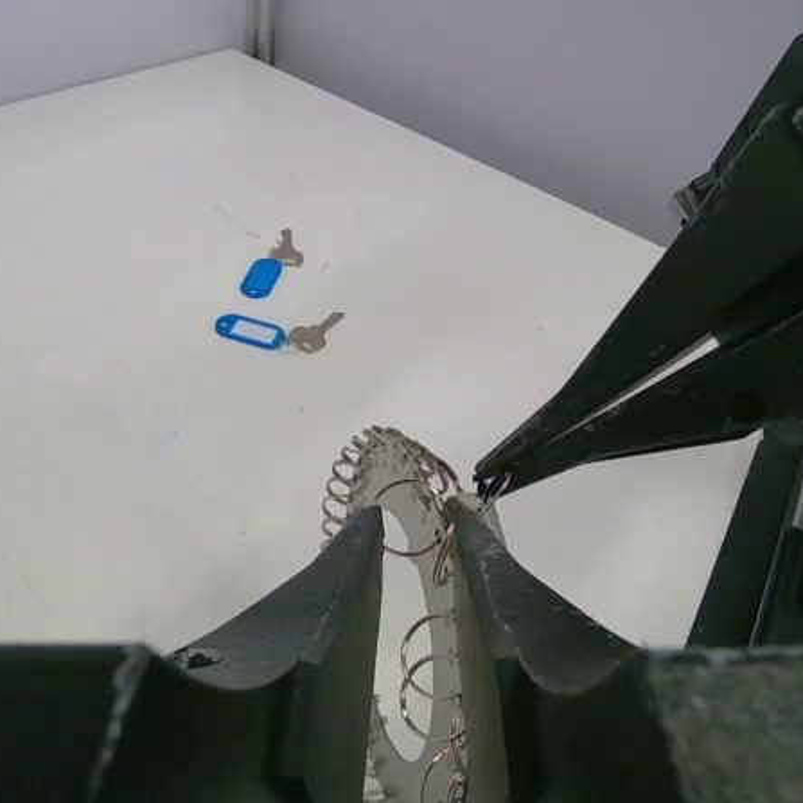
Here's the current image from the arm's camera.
(1) Judging by the photo, are the gripper fingertips left of the blue tag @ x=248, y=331 or right of it?
Solution: right
(2) Horizontally, is the gripper to the left or right of the small silver key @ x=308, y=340 in the frame?
Solution: right
(3) After a forward step of 42 centimeters, would the gripper's fingertips sit beyond the small silver key? Write 1 for yes and 0 for no.
Solution: 1
(4) Would the fingertips overshoot the level of the blue tag were the gripper moved 12 centimeters forward along its axis? Write 1 for yes and 0 for no.
Solution: 0
